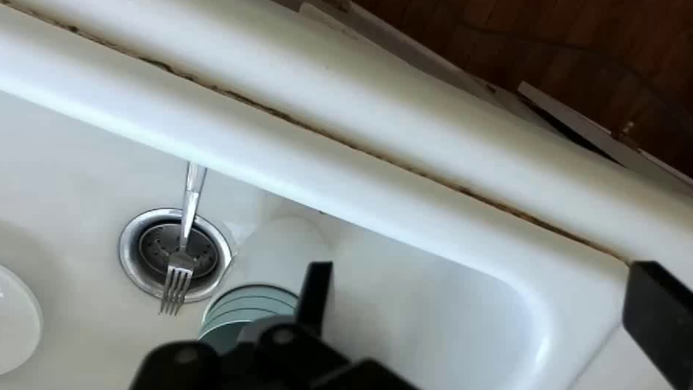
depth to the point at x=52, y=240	0.554 m.
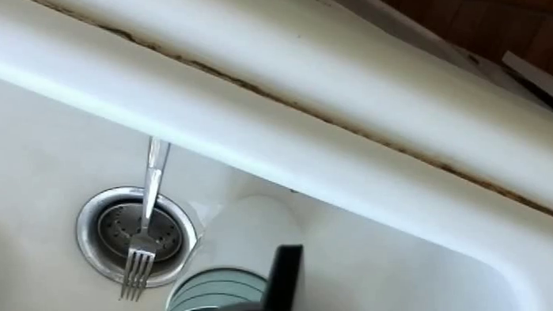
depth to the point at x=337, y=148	0.303 m.
